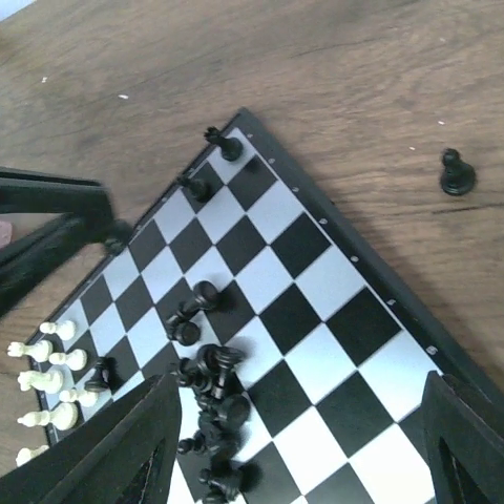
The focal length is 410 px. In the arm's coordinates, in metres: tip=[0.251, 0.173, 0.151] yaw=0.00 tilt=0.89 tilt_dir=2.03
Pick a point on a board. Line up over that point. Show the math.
Board: at (341, 345)
Going straight down, the gripper lands at: (421, 397)
Error right in the picture ≈ -0.039 m
Error up in the picture ≈ 0.026 m
Picture right, in the arm's axes = (cos(yaw), sin(yaw)) = (cos(0.00), sin(0.00)) = (1.000, 0.000)
Picture up, in the arm's axes = (-sin(yaw), cos(yaw)) = (0.000, 1.000)
Move = error right × picture right + error up × picture up = -0.039 × (1.000, 0.000) + 0.026 × (0.000, 1.000) = (-0.039, 0.026) m
New position = tip + move = (0.251, 0.173) + (-0.039, 0.026) = (0.212, 0.199) m
Length of the move = √((-0.039)² + 0.026²) = 0.047 m
Lined up already (within 0.02 m)? 0.047 ≥ 0.02, so no
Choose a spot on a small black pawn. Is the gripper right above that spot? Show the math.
Small black pawn: at (99, 383)
Going straight down, the gripper lands at: (421, 397)
Error right in the picture ≈ -0.224 m
Error up in the picture ≈ 0.007 m
Picture right, in the arm's axes = (cos(yaw), sin(yaw)) = (cos(0.00), sin(0.00)) = (1.000, 0.000)
Picture up, in the arm's axes = (-sin(yaw), cos(yaw)) = (0.000, 1.000)
Move = error right × picture right + error up × picture up = -0.224 × (1.000, 0.000) + 0.007 × (0.000, 1.000) = (-0.224, 0.007) m
New position = tip + move = (0.251, 0.173) + (-0.224, 0.007) = (0.027, 0.180) m
Length of the move = √((-0.224)² + 0.007²) = 0.224 m
Lined up (within 0.02 m)? 0.224 ≥ 0.02, so no
